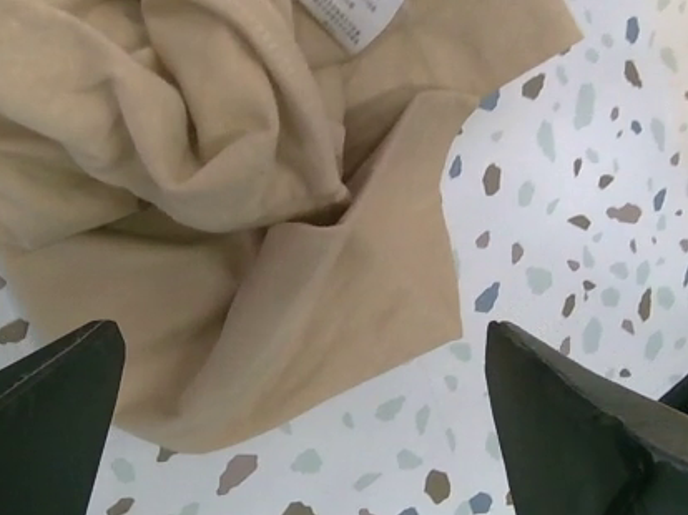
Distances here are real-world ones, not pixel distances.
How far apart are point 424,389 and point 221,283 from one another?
0.130 metres

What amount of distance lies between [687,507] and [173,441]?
205 mm

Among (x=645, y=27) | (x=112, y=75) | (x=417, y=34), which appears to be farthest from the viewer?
(x=645, y=27)

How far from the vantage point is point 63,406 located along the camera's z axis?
0.116 metres

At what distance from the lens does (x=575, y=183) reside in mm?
360

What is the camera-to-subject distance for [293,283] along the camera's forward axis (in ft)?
0.714

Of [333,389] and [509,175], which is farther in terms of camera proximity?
[509,175]

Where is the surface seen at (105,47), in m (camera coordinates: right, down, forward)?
(-0.057, -0.051, 0.153)

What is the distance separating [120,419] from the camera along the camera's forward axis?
23.1cm

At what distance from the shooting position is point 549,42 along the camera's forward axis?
11.14 inches

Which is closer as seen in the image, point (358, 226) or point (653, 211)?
point (358, 226)

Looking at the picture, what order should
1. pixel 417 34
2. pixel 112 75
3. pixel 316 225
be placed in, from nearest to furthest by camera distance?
pixel 112 75
pixel 316 225
pixel 417 34

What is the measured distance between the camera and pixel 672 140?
1.314 feet

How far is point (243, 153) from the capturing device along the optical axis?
0.560 ft

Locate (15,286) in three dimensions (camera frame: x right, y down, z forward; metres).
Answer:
(-0.114, 0.010, 0.224)

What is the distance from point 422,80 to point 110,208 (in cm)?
14.5

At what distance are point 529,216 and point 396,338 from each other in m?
0.124

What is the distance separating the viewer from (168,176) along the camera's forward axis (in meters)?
0.166

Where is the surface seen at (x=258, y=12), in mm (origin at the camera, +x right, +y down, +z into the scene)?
(-22, -63, 162)

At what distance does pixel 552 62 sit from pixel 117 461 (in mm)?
286

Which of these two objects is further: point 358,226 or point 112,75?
point 358,226

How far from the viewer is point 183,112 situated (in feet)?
0.561

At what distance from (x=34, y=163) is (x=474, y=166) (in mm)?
209
